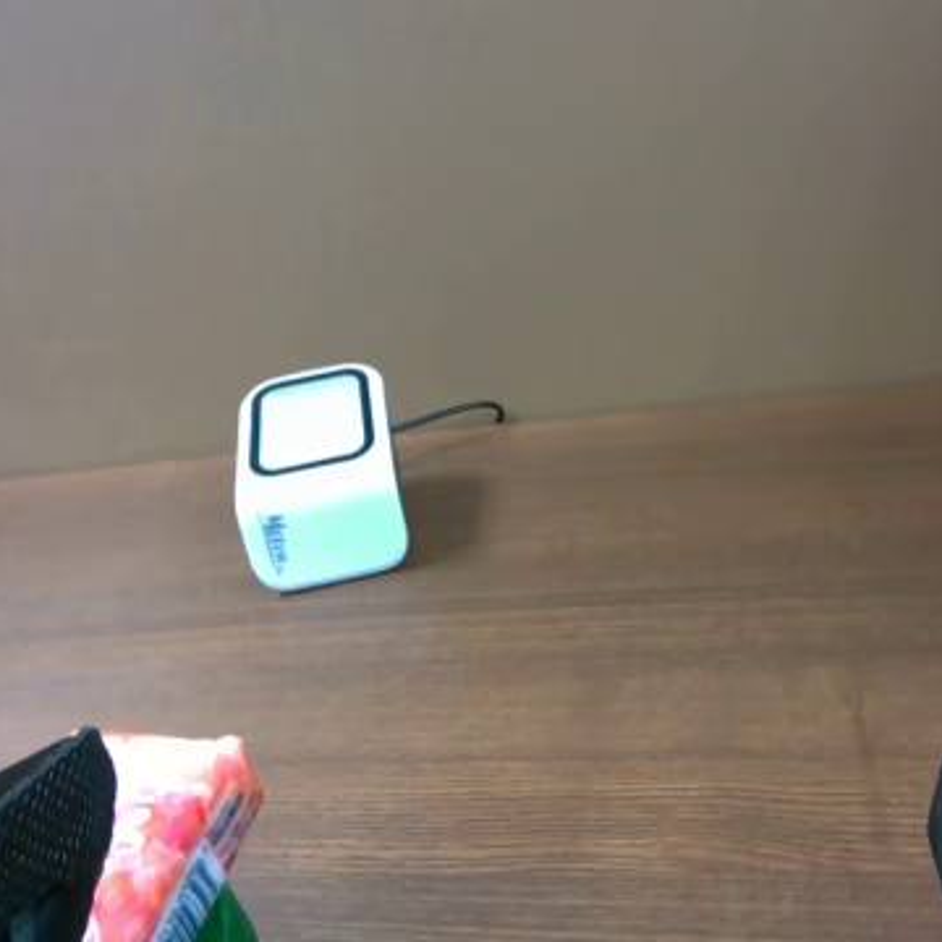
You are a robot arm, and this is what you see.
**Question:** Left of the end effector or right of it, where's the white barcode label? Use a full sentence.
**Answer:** The white barcode label is positioned to the gripper's left.

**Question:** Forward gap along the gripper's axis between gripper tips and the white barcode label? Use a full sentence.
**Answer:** For the fingertips to be even with the white barcode label, the arm must advance 6.3 centimeters.

